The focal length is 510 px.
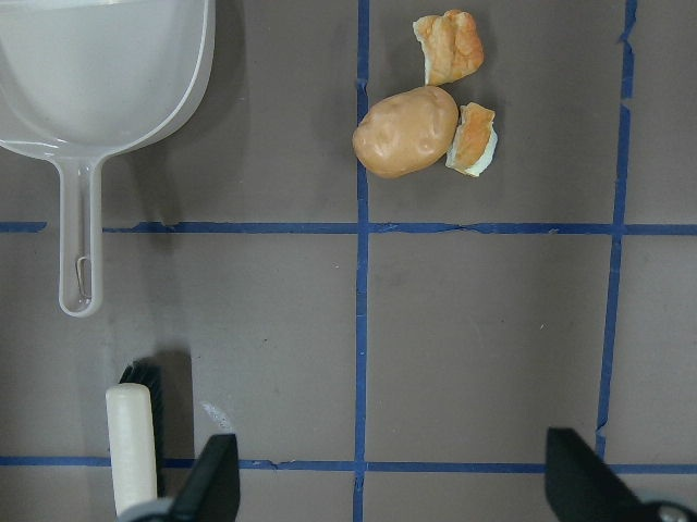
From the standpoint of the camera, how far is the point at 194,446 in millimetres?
508

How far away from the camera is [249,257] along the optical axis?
0.482m

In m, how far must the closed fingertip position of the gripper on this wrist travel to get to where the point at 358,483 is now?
0.388

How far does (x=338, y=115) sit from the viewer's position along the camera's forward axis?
46.4 centimetres

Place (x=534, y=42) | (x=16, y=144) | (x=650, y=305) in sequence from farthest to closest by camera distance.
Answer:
(x=650, y=305)
(x=534, y=42)
(x=16, y=144)

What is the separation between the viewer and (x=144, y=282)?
488mm

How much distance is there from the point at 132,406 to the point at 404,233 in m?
0.289

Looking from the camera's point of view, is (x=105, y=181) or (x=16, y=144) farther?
(x=105, y=181)

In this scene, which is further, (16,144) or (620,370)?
(620,370)

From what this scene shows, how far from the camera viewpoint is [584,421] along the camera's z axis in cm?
49.8

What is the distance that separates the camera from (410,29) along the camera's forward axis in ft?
1.485

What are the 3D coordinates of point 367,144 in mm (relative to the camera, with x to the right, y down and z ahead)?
(14, -98, 425)

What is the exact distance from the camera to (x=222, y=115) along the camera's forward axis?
466 millimetres

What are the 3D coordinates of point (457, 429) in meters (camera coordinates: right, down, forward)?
(0.106, 0.166, 0.501)

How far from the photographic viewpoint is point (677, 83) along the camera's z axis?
0.454 m

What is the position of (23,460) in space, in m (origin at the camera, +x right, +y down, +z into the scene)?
(-0.335, 0.204, 0.514)

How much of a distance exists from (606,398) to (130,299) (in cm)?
47.3

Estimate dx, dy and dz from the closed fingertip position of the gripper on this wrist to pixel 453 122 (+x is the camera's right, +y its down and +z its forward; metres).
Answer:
(0.074, -0.174, 0.263)

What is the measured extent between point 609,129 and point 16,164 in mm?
552

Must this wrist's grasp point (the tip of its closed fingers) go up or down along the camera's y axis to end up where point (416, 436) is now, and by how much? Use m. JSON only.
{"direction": "down", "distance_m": 0.117}

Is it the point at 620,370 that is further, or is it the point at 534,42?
the point at 620,370

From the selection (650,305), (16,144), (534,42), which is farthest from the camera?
(650,305)

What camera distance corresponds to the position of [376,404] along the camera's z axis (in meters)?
0.499

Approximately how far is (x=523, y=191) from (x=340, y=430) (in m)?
0.290

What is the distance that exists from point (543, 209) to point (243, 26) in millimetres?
321

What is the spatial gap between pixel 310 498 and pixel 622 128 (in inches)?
18.31

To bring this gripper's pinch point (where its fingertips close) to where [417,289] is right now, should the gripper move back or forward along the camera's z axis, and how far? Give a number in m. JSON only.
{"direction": "forward", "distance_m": 0.323}
